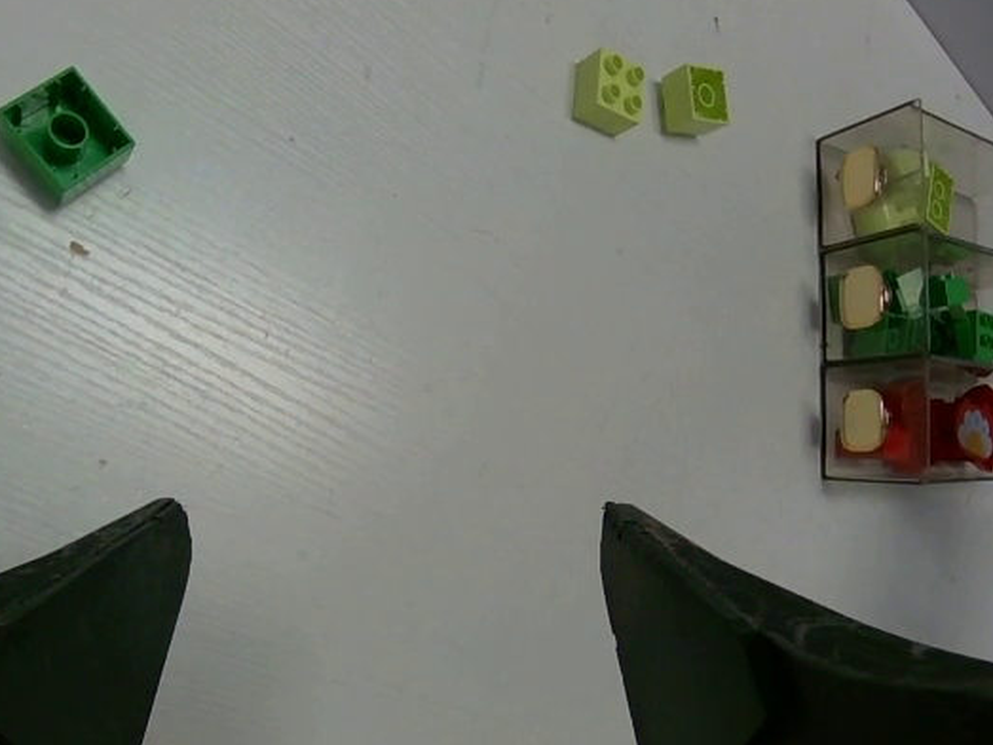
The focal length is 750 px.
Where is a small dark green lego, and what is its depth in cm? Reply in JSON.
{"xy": [59, 128], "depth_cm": 25.9}
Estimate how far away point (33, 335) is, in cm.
26.7
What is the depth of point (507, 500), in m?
0.37
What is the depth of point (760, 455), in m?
0.47
